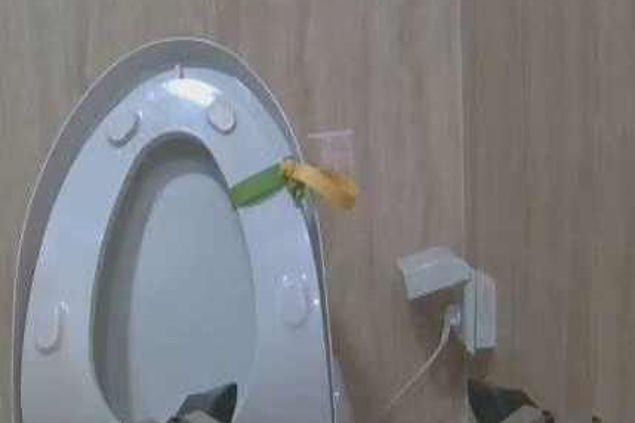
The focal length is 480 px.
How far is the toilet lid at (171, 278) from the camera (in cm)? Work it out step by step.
Physical size: about 36.5 cm
Edges: (16, 291), (321, 266)
Size in the image = sqrt((321 - 16)^2 + (291 - 266)^2) = 306 px
Distance = focal length * physical size / size in the image = 480 * 36.5 / 306 = 57.3 cm
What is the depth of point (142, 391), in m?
0.624
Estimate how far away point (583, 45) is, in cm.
53.3
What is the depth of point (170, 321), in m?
0.632
